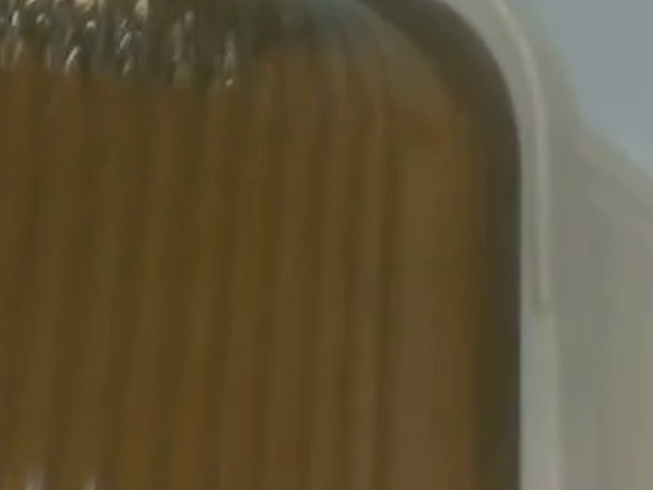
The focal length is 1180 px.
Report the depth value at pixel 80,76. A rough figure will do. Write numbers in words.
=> two hundred thirty-three millimetres
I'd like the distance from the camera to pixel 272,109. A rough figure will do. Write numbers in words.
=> two hundred thirty-nine millimetres
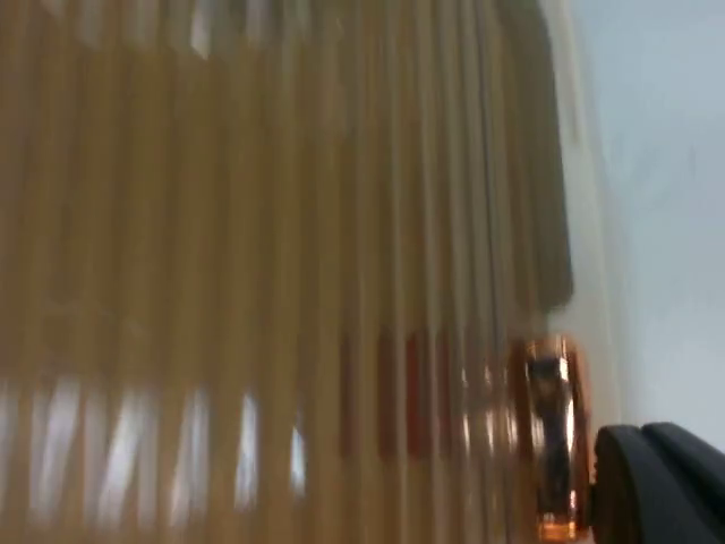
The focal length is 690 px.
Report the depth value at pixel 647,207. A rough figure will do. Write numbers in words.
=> three hundred six millimetres
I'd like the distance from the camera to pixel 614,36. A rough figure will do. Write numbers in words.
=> three hundred thirty-five millimetres
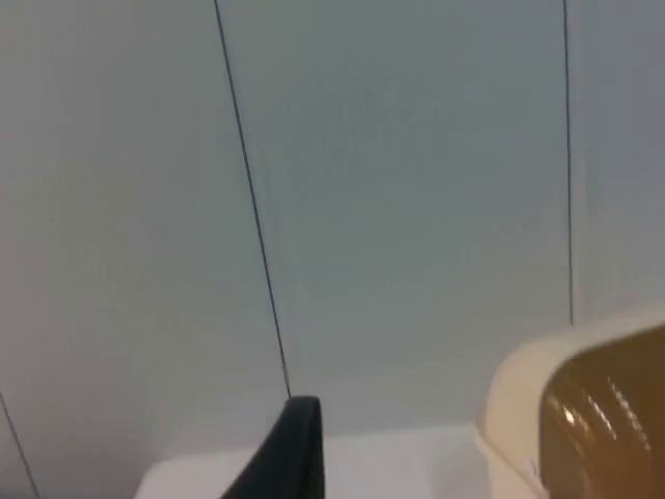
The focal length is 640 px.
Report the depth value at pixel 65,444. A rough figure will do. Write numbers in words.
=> nine hundred seven millimetres
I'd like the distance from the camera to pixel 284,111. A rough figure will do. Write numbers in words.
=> seven hundred fifty-eight millimetres
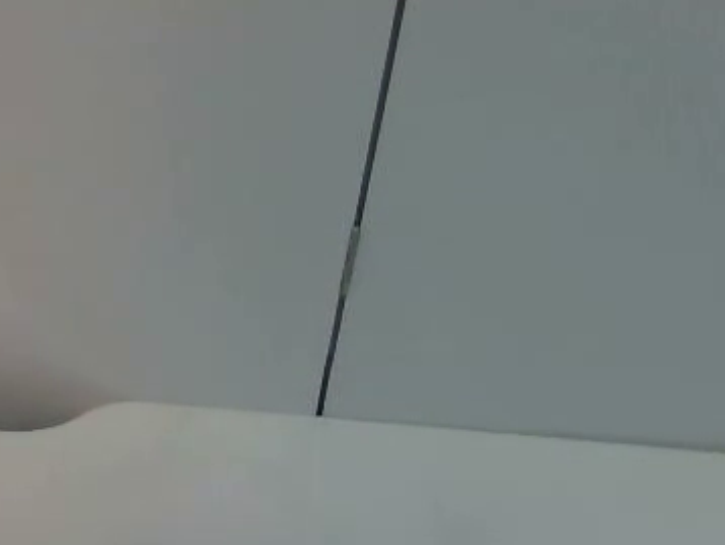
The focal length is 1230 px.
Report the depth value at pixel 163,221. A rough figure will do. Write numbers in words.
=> six hundred fifteen millimetres
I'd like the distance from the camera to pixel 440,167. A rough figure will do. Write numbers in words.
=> five hundred ninety-two millimetres
